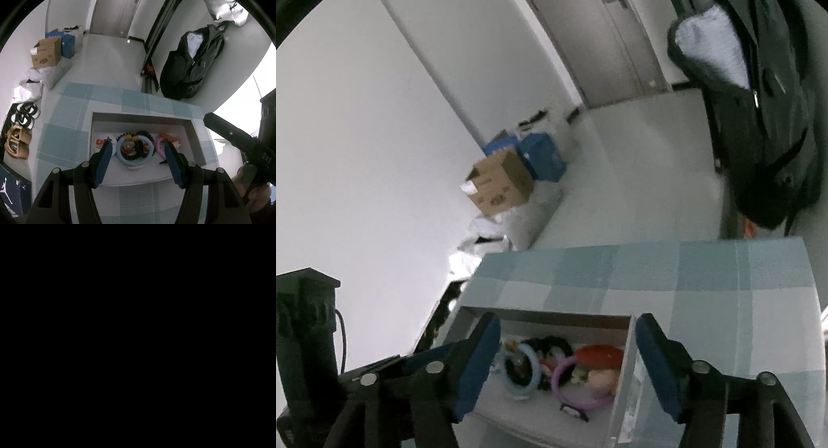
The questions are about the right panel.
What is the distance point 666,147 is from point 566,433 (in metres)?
1.332

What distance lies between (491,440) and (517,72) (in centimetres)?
199.4

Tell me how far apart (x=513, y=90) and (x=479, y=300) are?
1653mm

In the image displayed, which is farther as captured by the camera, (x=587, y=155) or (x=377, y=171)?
(x=587, y=155)

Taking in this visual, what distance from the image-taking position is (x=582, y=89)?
220.0 centimetres

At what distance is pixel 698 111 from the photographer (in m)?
1.351

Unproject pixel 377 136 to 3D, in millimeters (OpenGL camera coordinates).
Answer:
(-748, 395, -835)

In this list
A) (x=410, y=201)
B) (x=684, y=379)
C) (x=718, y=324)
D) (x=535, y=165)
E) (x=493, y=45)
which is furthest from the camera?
(x=493, y=45)

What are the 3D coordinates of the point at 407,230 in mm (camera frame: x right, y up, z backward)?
(-627, -12, -954)

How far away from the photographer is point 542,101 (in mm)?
1854

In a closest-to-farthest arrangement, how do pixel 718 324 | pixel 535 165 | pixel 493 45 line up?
pixel 718 324 → pixel 535 165 → pixel 493 45

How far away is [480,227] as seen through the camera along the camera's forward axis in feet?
3.873

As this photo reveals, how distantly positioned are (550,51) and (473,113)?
1.260 m

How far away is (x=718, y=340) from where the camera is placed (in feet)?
0.487

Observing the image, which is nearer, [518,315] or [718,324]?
[718,324]

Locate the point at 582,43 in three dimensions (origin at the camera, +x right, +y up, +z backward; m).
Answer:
(0.240, 1.677, -1.853)

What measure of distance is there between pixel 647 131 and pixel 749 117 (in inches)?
50.49

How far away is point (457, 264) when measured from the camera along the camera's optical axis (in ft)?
3.512

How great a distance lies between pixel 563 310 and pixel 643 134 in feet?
4.730

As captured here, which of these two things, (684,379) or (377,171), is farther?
(377,171)

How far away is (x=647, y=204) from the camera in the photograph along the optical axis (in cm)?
94.3

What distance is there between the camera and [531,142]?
1.278 metres

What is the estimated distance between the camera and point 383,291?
0.829 metres
